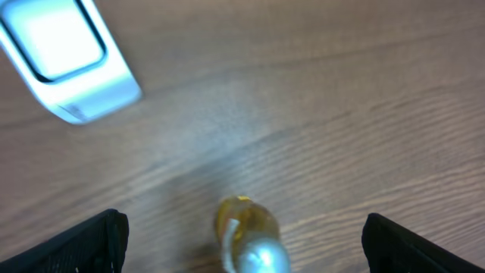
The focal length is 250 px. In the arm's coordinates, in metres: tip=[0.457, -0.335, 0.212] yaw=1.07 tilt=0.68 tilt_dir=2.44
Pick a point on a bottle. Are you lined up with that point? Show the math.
Bottle: pixel (253, 253)
Spot straight below the gripper: (214, 199)
Gap right in the picture: about 0.016 m
Gap up in the picture: about -0.022 m
Picture right, in the arm's axes = (cos(yaw), sin(yaw)) = (cos(1.07), sin(1.07)) = (0.480, 0.877)
Picture up, in the arm's axes = (-sin(yaw), cos(yaw)) = (-0.877, 0.480)
Move = gap right * picture right + gap up * picture up = 0.016 * (0.480, 0.877) + (-0.022) * (-0.877, 0.480) = (0.027, 0.003) m
Target = tip + move = (0.457, -0.335) + (0.027, 0.003) = (0.484, -0.332) m
Distance to move = sqrt(0.027^2 + 0.003^2) = 0.027 m
Lined up (within 0.02 m)? 0.027 >= 0.02, so no
